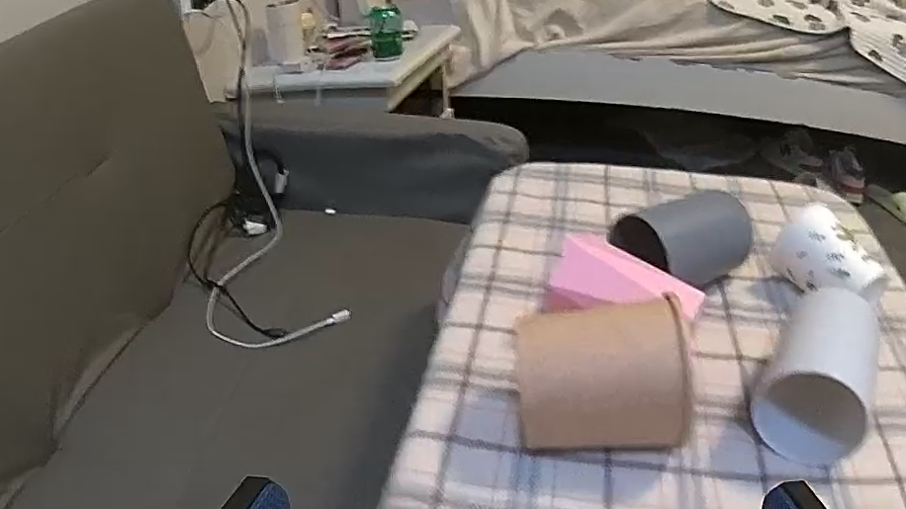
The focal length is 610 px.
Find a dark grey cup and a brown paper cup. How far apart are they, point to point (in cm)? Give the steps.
Dark grey cup: pixel (696, 239), depth ≈ 42.5 cm
Brown paper cup: pixel (603, 378), depth ≈ 30.2 cm
Gap in the image plane ≈ 12.1 cm
Depth gap = 42.5 − 30.2 = 12.3 cm
Total distance = √(gap in the image plane² + depth gap²) = √(12.1² + 12.3²) = 17.3 cm
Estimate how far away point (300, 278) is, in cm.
82.8
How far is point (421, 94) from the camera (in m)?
1.42
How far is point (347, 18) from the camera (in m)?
1.51
